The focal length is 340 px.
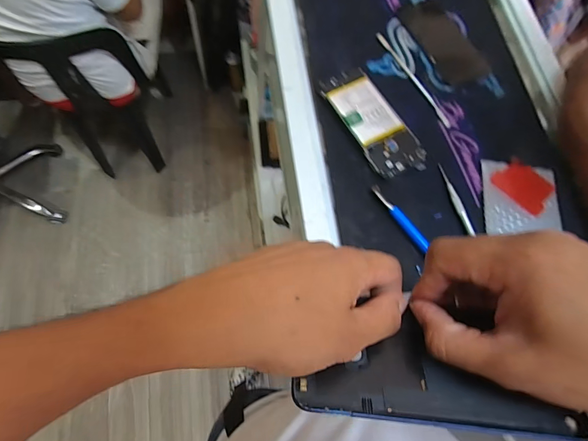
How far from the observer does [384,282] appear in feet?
0.726

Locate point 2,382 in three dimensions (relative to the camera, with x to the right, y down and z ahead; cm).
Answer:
(-14.4, 8.0, 15.3)

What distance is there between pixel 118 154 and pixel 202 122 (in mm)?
416

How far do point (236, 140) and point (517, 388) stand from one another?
5.103 ft

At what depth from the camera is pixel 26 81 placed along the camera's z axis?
94.4 cm

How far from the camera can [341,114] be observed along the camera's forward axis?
0.438 m

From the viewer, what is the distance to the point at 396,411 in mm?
192

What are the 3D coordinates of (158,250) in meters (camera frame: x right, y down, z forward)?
(-0.599, 0.131, 1.433)

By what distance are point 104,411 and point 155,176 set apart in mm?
967

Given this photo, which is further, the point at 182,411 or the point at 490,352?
the point at 182,411

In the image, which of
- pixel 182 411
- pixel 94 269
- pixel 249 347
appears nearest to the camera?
pixel 249 347

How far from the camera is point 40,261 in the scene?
1374mm

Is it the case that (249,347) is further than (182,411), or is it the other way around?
(182,411)

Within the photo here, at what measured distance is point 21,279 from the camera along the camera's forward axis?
4.426 feet

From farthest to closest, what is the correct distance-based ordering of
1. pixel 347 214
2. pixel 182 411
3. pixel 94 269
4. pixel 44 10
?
pixel 94 269
pixel 182 411
pixel 44 10
pixel 347 214

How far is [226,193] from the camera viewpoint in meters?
1.524

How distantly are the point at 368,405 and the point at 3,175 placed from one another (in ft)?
5.894

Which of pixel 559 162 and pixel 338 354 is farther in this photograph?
pixel 559 162

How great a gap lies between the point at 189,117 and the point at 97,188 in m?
0.529

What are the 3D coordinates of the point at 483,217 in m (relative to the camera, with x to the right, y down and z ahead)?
(0.224, -0.003, 0.421)

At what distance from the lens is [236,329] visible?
16.1cm

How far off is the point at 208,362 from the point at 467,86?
1.682 ft

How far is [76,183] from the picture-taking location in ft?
4.858
